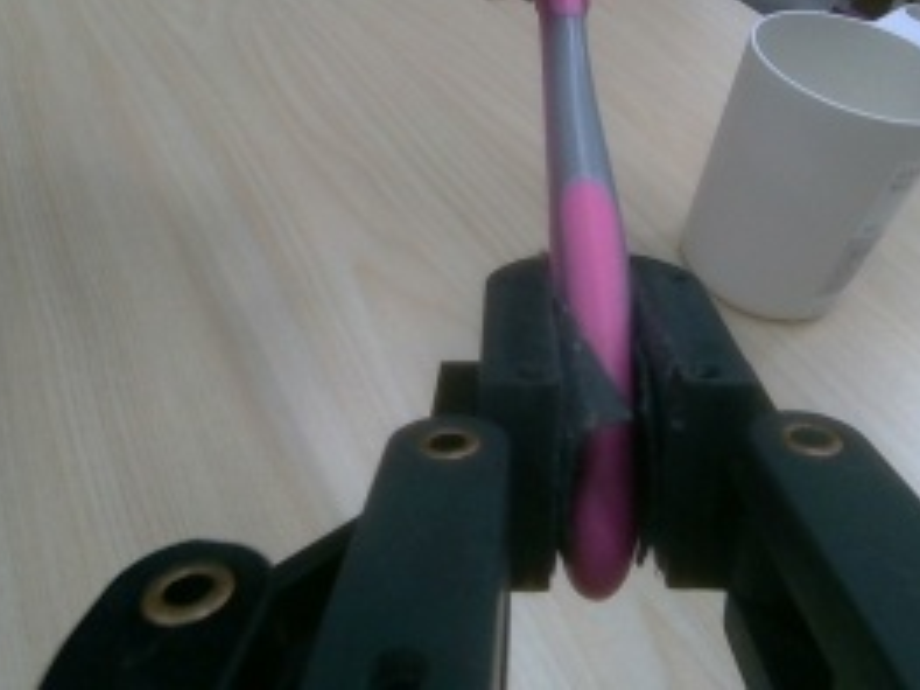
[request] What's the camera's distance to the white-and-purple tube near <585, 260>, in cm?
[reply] about 8.2 cm
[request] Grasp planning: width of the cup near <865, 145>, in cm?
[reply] about 6.7 cm
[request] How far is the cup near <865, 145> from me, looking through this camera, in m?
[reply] about 0.238 m
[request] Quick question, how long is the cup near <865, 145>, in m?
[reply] about 0.116 m
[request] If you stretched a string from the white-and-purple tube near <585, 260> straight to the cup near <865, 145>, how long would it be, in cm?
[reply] about 19.0 cm
